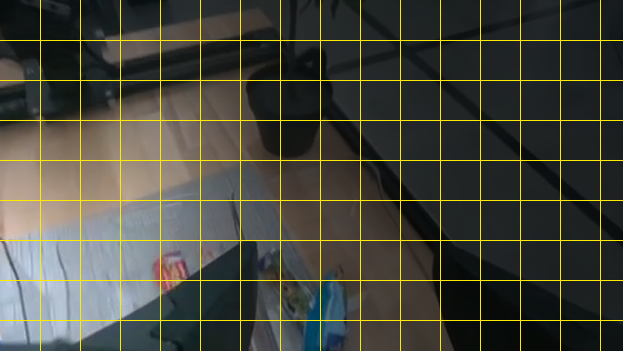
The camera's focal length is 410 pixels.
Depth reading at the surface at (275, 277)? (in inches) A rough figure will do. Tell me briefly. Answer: That's 18 inches.
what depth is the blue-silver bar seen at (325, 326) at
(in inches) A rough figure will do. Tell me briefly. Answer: It's about 16 inches away.
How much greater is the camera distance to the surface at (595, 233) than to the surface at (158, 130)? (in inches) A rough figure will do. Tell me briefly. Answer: About 38 inches.
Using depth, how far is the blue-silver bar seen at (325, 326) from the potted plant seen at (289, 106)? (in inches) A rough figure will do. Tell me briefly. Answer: Somewhere around 12 inches.
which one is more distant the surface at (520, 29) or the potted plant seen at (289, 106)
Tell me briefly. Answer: The surface at (520, 29).
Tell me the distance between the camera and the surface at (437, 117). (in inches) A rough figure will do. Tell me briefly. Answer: I'd estimate 79 inches.
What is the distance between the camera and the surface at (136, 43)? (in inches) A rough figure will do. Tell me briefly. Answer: Depth: 30 inches.
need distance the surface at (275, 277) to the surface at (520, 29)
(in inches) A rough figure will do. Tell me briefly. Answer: 109 inches or so.
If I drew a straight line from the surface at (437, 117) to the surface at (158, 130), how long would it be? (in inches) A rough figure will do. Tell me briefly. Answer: I get 64 inches.
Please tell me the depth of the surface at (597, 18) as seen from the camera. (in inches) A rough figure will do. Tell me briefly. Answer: About 109 inches from the camera.
